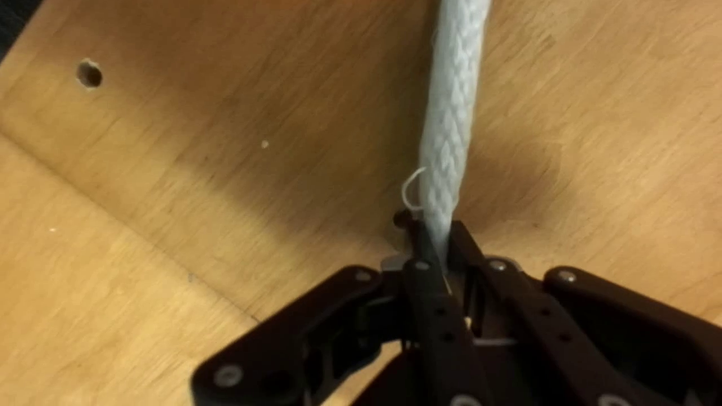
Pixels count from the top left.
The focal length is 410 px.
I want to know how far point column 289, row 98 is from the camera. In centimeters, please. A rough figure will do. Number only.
16
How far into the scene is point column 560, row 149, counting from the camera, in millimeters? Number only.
169
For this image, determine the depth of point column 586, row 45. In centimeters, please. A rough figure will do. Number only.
16
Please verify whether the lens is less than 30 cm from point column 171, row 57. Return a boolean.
true
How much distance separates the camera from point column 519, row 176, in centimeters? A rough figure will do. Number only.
17
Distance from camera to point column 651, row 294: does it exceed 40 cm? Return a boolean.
false
